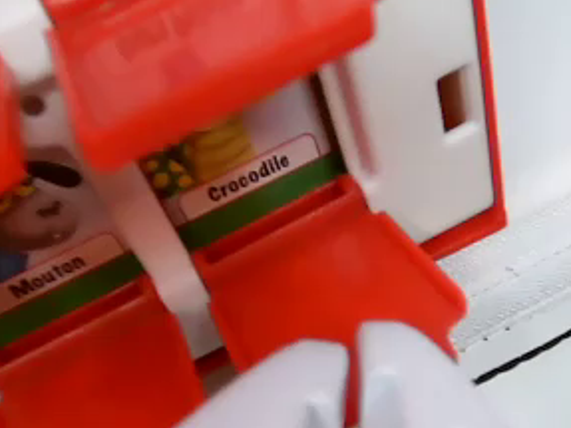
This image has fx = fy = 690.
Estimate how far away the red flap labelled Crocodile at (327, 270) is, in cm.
9.5
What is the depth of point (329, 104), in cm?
9.0
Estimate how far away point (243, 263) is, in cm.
9.6
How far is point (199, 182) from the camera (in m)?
0.095
